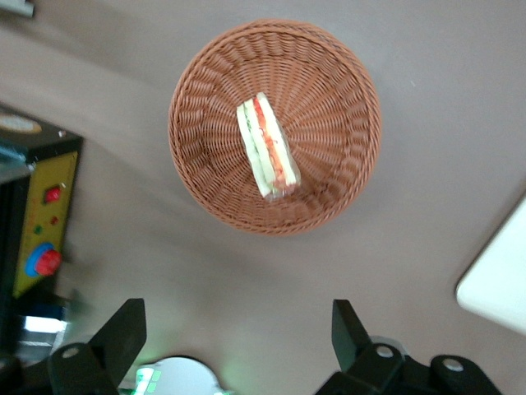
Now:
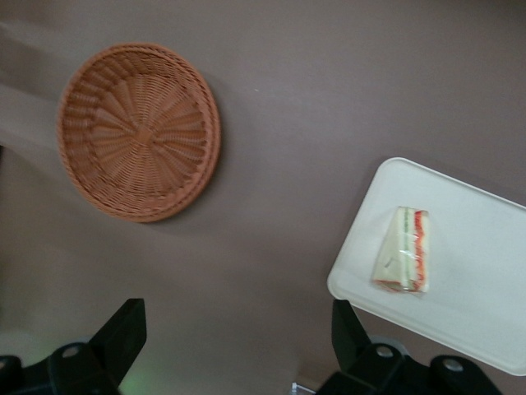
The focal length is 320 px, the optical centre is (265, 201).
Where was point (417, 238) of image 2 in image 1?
out of view
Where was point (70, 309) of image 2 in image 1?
[171, 310]
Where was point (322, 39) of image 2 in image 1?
[510, 21]
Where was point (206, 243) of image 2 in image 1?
[330, 249]
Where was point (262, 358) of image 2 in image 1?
hidden
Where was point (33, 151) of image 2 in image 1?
[122, 144]
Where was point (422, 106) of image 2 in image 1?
out of view
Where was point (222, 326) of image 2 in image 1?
hidden
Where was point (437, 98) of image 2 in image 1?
out of view
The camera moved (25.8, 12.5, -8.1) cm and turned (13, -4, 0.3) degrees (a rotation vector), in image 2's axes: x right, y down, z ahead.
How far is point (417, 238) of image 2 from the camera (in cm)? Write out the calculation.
Match in image 1: out of view, so can't triangulate
Depth: about 48.7 cm
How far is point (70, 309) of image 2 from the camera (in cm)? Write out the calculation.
Match in image 1: (171, 310)
Lens distortion: small
Corrected for the turn = (171, 310) rotated by (-13, 4, -0.3) degrees = (187, 397)
Shift in x = 187 - 70 = 117 px
Pixels from centre = 187 - 265 = -78 px
Depth = (focal length * move right - pixels from centre * move ahead) / shift = (320 * 25.8 - (-78) * (-8.1)) / 117 = (8256 - 631.8) / 117 = 7624.2 / 117 = 65.2 cm
